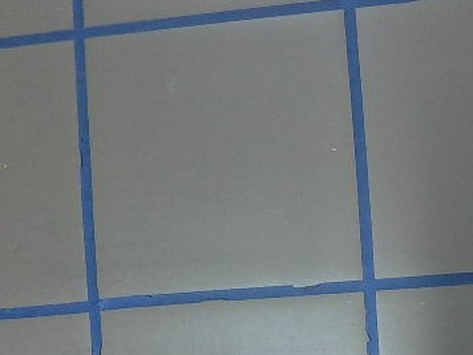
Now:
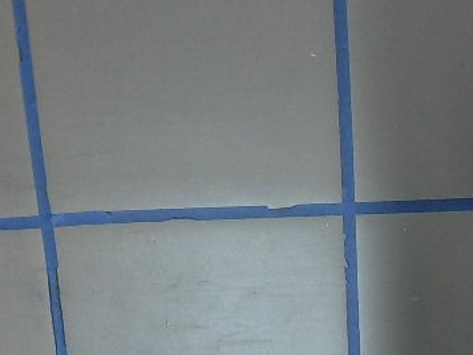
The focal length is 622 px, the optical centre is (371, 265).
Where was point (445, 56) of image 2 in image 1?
[453, 144]
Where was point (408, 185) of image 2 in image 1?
[424, 261]
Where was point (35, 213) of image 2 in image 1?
[85, 298]
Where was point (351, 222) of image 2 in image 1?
[372, 298]
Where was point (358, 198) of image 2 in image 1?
[377, 275]
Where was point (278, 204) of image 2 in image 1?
[303, 283]
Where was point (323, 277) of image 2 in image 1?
[346, 351]
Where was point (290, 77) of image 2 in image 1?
[313, 169]
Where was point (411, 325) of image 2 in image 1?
out of view
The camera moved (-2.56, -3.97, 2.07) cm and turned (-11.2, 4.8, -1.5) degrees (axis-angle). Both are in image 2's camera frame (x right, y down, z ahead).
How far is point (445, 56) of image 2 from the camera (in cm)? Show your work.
Same point in image 1: (453, 144)
Lens distortion: small
Corrected for the turn = (453, 144) rotated by (11.2, -4.8, 1.5) degrees = (409, 14)
Disparity in y = 14 - 56 = -42 px
Pixels from centre = 14 - 265 = -251 px
Depth = (focal length * move down - pixels from centre * move ahead) / disparity = (622 * (-3.97) - (-251) * 2.07) / (-42) = (-2469.34 - (-519.57)) / (-42) = -1949.77 / (-42) = 46.4 cm
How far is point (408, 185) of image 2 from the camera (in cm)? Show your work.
Same point in image 1: (424, 261)
Lens distortion: small
Corrected for the turn = (424, 261) rotated by (11.2, -4.8, 1.5) degrees = (374, 139)
Disparity in y = 139 - 185 = -46 px
Pixels from centre = 139 - 265 = -126 px
Depth = (focal length * move down - pixels from centre * move ahead) / disparity = (622 * (-3.97) - (-126) * 2.07) / (-46) = (-2469.34 - (-260.82)) / (-46) = -2208.52 / (-46) = 48.0 cm
